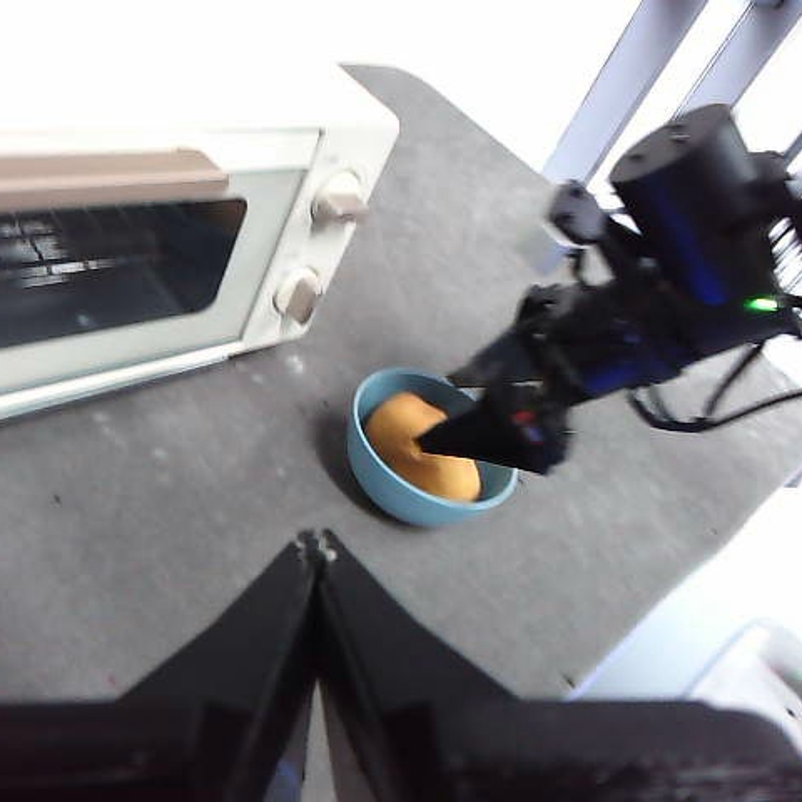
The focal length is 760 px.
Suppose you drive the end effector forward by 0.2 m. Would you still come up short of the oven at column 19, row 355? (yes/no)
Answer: yes
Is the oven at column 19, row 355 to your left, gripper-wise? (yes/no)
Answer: yes
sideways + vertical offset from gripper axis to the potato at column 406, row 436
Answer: 0.060 m right, then 0.127 m down
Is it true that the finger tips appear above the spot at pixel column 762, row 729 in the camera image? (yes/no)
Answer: yes
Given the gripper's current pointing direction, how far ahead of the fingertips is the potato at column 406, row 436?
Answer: 0.358 m
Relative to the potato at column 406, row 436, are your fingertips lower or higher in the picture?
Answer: lower
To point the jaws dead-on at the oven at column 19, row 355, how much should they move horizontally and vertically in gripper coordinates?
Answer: 0.163 m left, then 0.051 m down
